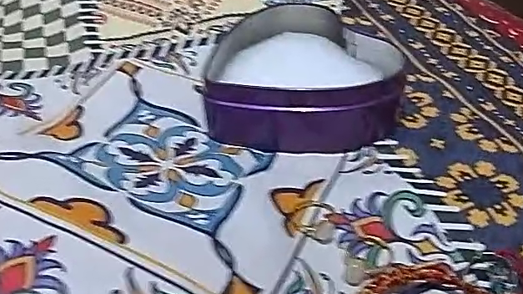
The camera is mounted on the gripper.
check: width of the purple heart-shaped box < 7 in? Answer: Yes
